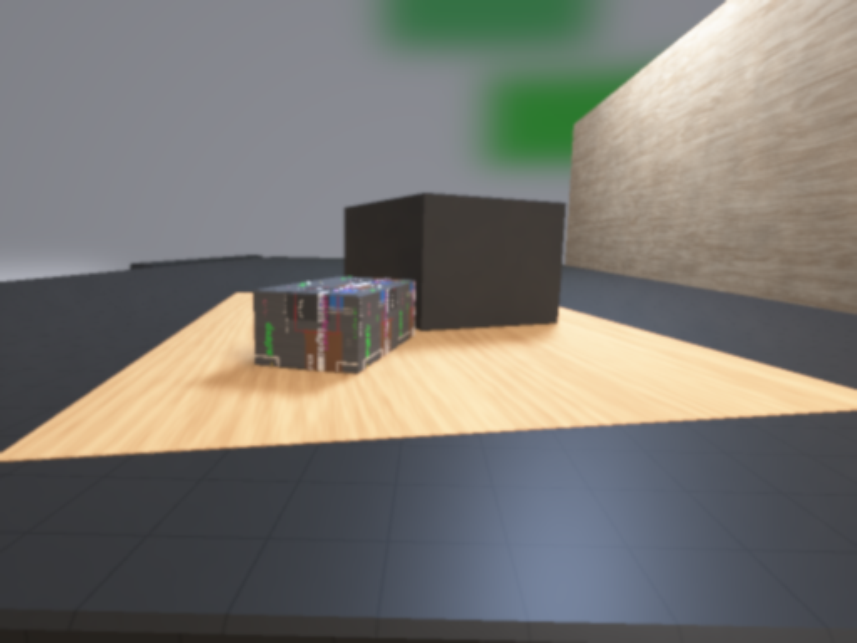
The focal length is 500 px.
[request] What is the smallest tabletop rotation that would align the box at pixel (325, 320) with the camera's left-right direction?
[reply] about 77 degrees
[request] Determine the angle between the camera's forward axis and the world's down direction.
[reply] about 81 degrees
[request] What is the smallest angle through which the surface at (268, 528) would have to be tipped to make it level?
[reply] about 0 degrees
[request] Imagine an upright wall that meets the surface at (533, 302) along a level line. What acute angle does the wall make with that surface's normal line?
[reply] about 90 degrees
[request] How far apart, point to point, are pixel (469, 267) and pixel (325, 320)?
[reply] about 0.149 m
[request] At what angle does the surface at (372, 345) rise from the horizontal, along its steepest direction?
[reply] about 90 degrees
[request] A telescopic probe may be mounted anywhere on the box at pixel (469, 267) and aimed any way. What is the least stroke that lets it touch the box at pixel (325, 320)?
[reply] about 0.019 m
